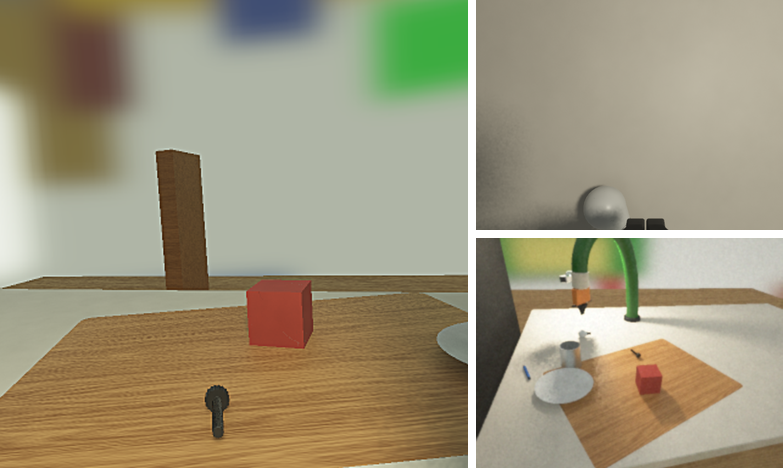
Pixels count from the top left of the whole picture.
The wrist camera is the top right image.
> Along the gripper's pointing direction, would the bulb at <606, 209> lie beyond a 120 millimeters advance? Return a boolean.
False
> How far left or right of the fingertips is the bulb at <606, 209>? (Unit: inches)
left by 1.2
